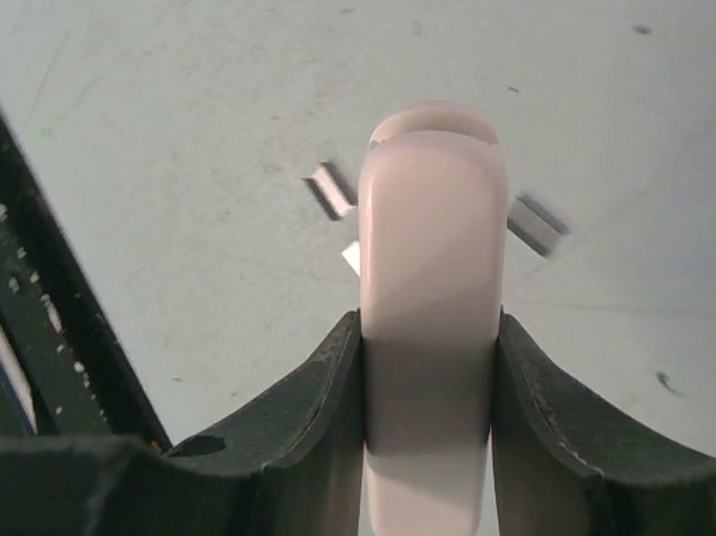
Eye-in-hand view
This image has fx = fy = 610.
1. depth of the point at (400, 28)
27.4 cm
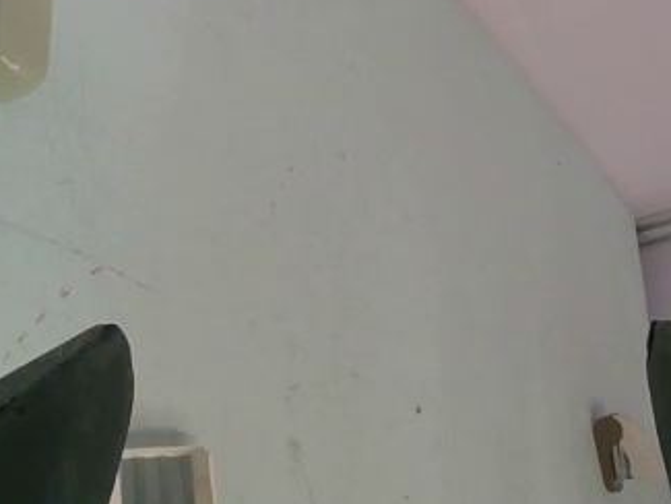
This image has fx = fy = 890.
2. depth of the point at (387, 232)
56.2 cm
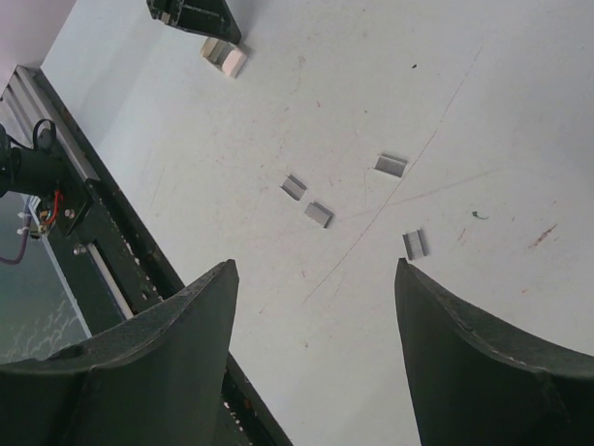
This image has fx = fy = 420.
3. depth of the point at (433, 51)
34.8 cm
